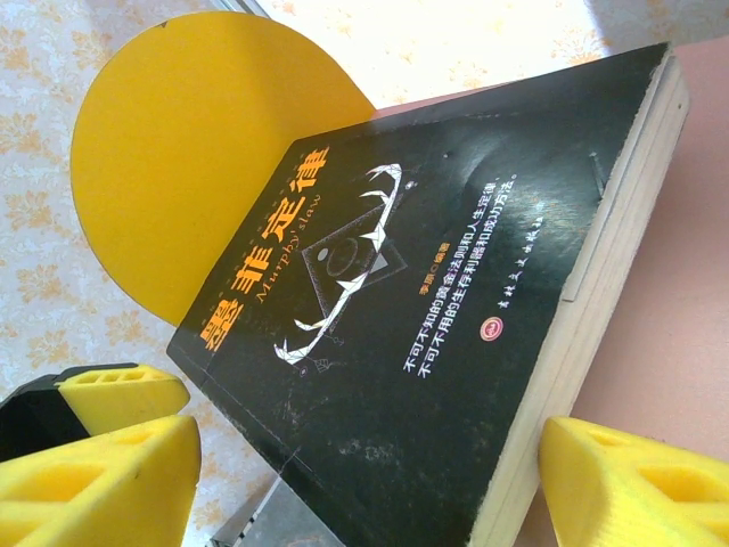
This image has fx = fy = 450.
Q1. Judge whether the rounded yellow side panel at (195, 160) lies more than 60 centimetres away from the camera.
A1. No

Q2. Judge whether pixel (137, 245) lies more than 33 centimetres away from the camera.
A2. No

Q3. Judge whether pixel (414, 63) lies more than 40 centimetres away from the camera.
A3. Yes

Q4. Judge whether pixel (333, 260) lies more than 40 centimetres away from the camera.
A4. No

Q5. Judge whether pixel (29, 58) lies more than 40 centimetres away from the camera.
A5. Yes

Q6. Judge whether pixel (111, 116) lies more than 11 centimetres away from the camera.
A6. Yes

